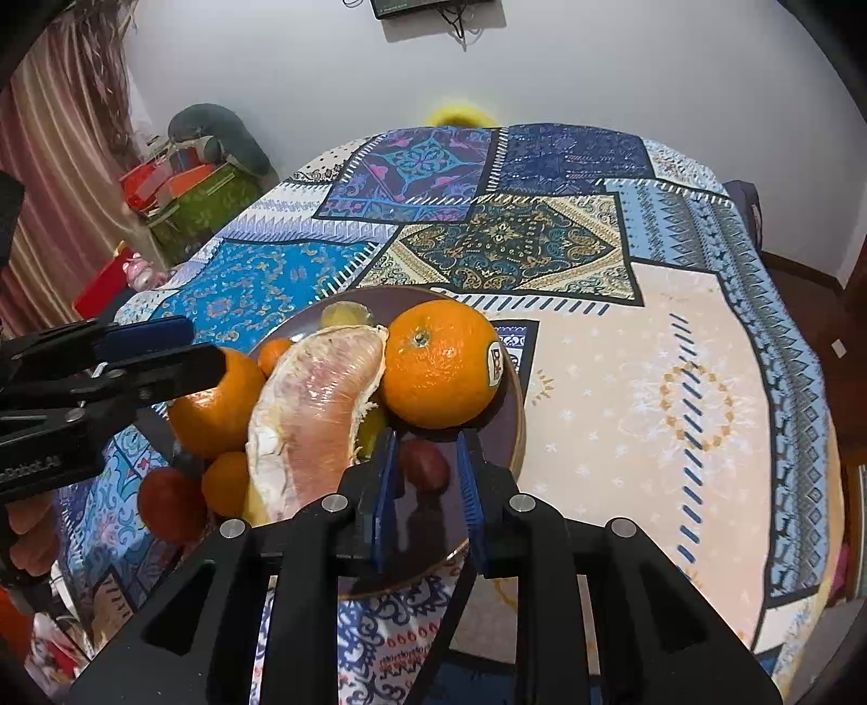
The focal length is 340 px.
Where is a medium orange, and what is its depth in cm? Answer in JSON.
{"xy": [444, 351], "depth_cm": 14.3}
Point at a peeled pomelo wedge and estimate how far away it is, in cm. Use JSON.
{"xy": [311, 407], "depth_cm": 13.1}
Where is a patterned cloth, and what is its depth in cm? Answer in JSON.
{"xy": [675, 410], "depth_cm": 14.4}
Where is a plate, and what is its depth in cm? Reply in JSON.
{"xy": [432, 530], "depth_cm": 13.3}
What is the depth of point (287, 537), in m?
0.067
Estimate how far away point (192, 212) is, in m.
1.049
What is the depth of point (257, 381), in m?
0.171
